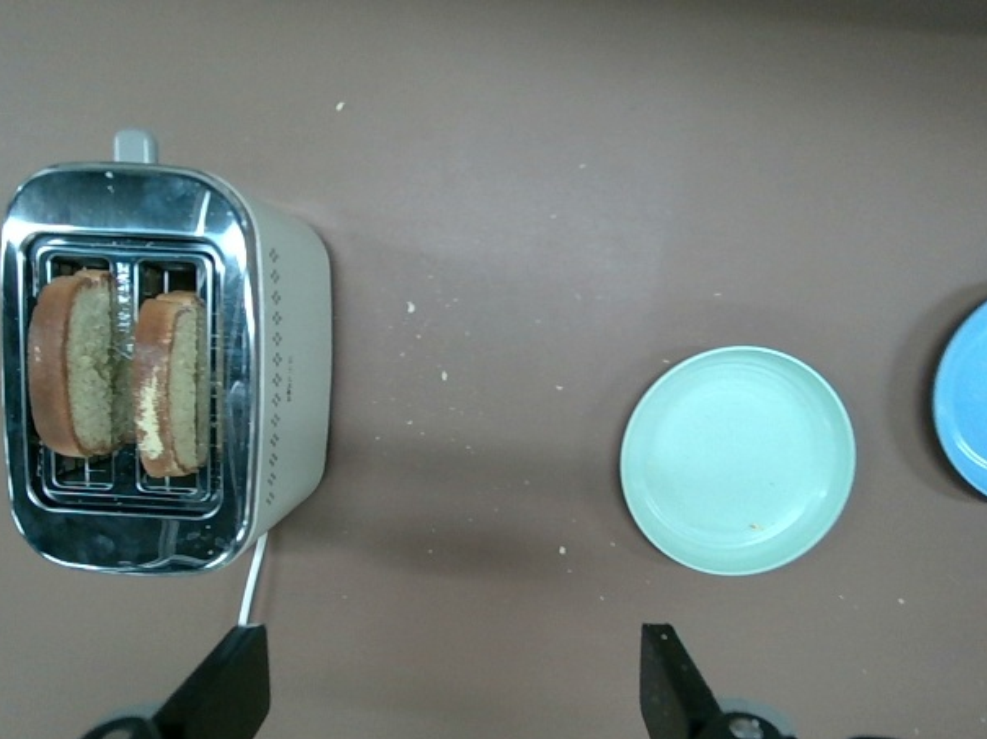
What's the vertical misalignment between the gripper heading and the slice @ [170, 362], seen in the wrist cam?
Up by 0.066 m.
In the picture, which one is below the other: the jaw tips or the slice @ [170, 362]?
The jaw tips.
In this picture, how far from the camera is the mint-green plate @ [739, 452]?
0.546 m.
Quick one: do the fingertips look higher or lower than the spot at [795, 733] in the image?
Higher.
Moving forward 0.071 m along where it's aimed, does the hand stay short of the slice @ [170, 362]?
Yes.
